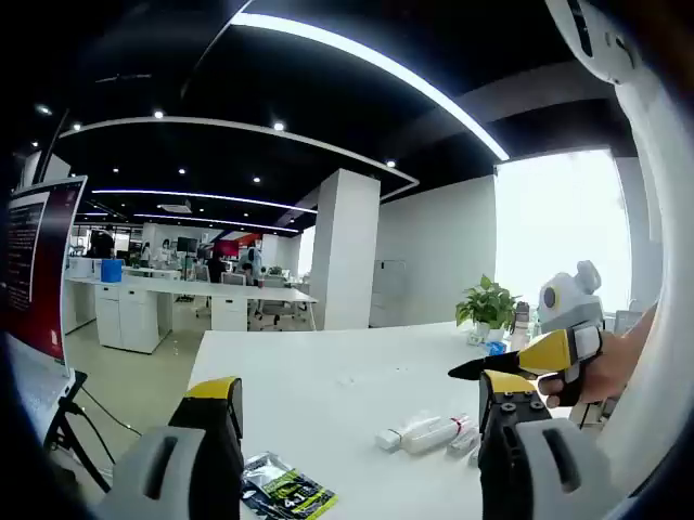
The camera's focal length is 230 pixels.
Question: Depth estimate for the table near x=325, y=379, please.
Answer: 0.65 m

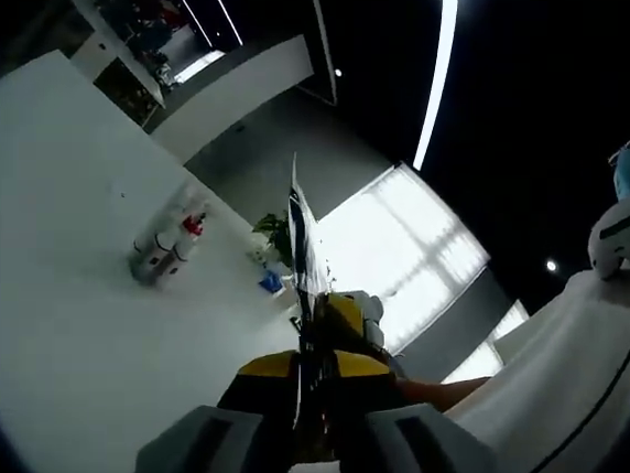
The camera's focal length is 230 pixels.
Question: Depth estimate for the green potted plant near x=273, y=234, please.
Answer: 1.17 m

